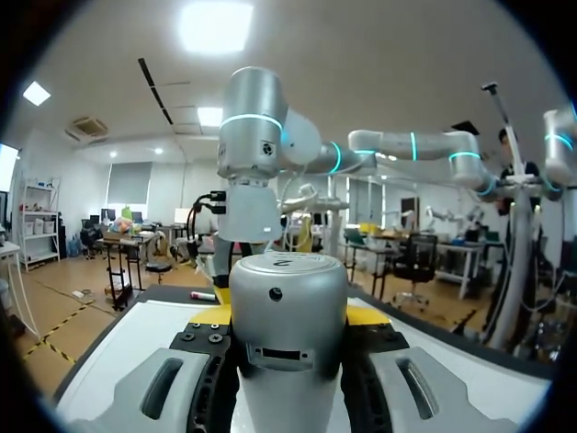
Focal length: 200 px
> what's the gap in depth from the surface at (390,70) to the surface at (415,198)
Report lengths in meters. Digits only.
3.40
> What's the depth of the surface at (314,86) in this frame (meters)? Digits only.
2.04
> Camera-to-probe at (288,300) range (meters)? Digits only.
0.06
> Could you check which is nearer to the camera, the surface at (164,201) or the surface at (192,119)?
surface at (192,119)
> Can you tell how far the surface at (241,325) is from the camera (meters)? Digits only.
0.07
